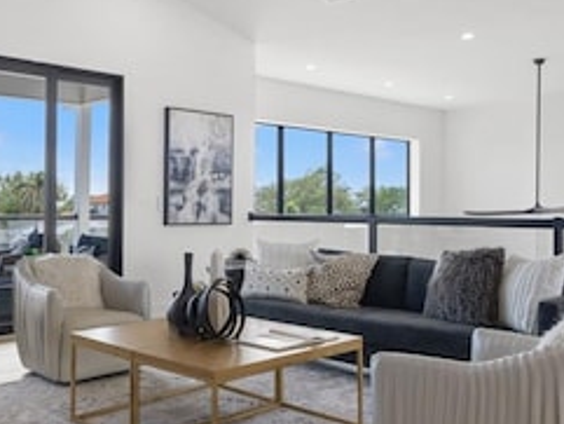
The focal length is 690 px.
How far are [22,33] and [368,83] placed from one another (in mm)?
5423

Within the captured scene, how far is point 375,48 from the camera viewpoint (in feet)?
26.4

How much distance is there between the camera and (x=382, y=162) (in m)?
11.6

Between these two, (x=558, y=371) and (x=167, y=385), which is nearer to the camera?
(x=558, y=371)

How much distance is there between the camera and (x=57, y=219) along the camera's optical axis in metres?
5.98

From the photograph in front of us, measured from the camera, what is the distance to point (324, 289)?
5085 millimetres

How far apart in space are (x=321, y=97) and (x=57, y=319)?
6791 millimetres

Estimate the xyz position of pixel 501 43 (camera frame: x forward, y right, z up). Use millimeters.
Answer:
(7967, 2333, 1835)

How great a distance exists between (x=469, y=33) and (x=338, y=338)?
500cm

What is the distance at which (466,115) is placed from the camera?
12.3 meters

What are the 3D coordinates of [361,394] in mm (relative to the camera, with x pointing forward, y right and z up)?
(3664, 388, -945)

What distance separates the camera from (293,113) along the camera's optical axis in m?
9.72

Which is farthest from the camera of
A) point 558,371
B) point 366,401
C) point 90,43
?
point 90,43

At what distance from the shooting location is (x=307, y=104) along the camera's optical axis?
993cm

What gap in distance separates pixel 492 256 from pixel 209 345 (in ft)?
6.62

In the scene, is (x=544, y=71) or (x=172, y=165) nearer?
(x=172, y=165)

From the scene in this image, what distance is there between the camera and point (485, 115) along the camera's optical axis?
12070 millimetres

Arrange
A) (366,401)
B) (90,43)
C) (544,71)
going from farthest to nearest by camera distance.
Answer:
(544,71) > (90,43) > (366,401)

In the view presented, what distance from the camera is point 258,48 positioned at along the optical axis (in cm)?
801

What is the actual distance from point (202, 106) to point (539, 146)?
6.15 metres

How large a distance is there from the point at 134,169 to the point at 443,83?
17.0 ft

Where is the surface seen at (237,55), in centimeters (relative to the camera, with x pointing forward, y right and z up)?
(754, -52, 170)

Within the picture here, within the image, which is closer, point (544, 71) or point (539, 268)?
point (539, 268)
